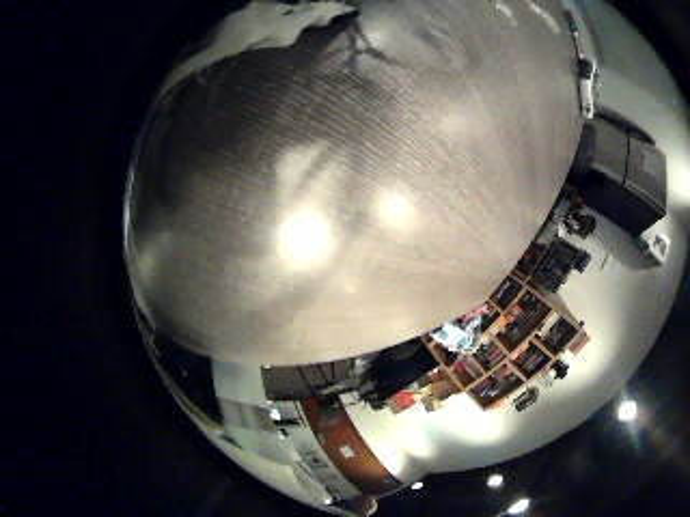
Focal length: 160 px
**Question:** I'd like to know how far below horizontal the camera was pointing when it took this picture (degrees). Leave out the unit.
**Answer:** 49

